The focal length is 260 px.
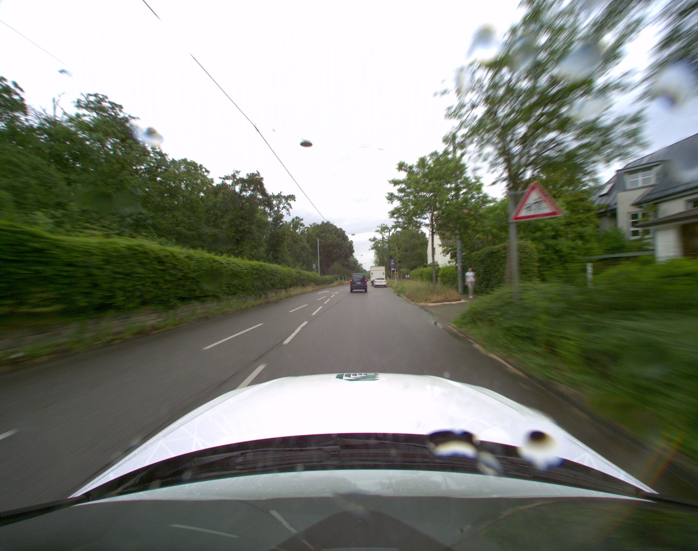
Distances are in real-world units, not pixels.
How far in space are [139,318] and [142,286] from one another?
97 centimetres

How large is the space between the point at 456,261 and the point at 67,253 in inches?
808

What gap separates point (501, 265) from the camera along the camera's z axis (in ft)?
42.0

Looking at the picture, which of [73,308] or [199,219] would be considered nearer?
[73,308]

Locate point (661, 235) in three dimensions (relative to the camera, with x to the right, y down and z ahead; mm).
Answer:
(13381, -1675, 11349)

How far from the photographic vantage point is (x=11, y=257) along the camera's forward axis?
5.11 meters

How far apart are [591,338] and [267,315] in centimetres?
975

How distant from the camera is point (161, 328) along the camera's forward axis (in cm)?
842

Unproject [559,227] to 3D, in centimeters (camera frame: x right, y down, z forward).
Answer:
(1243, -280, 1582)

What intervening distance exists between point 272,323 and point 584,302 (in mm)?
7778

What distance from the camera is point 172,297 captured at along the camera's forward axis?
9.93 meters

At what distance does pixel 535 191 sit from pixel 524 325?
2.66 meters

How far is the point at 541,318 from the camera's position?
4.22 metres

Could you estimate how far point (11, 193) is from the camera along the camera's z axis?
10.9 meters

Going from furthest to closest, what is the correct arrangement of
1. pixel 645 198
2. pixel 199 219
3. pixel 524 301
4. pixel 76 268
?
pixel 199 219 > pixel 645 198 > pixel 76 268 > pixel 524 301

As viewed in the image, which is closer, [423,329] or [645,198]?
[423,329]

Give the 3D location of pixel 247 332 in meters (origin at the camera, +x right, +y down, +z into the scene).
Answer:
(-2.91, 1.58, 7.12)

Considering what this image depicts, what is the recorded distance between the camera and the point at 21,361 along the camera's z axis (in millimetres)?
5062

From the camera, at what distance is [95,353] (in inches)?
262

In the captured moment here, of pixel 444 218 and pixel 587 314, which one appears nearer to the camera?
pixel 587 314

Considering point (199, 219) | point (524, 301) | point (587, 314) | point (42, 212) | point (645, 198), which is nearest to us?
point (587, 314)

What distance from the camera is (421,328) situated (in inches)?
286

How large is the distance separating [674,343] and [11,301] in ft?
37.0
